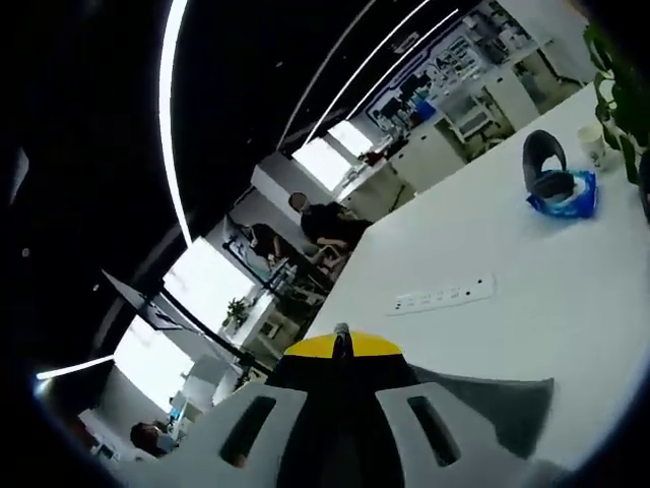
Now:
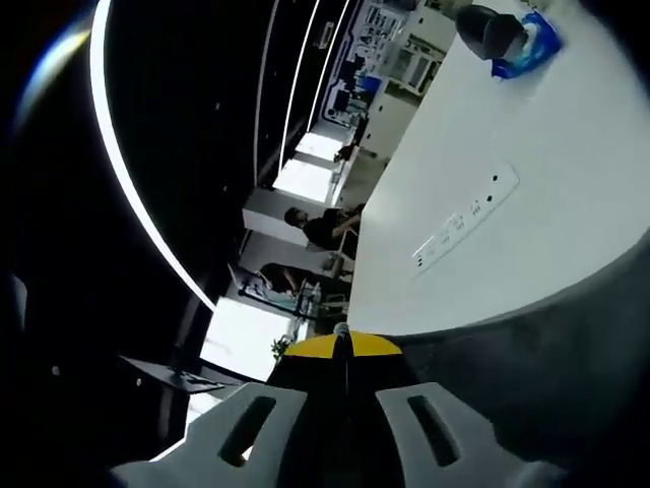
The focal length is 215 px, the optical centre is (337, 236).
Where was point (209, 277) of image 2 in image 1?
[197, 211]
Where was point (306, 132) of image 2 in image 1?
[344, 119]
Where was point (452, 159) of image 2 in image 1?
[460, 242]
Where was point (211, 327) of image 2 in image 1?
[179, 261]
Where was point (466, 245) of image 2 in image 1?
[436, 315]
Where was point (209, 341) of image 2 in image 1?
[172, 272]
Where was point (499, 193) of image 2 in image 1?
[476, 294]
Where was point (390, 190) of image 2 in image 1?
[400, 229]
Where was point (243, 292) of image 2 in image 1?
[227, 246]
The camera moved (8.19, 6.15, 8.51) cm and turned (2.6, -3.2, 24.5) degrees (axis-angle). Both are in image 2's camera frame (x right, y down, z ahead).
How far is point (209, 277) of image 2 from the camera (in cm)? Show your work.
Match in image 1: (197, 211)
Lens distortion: too large to triangulate
Estimated depth ≈ 377.4 cm
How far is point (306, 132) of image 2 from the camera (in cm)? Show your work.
Match in image 1: (344, 119)
Lens distortion: too large to triangulate
Estimated depth ≈ 590.9 cm
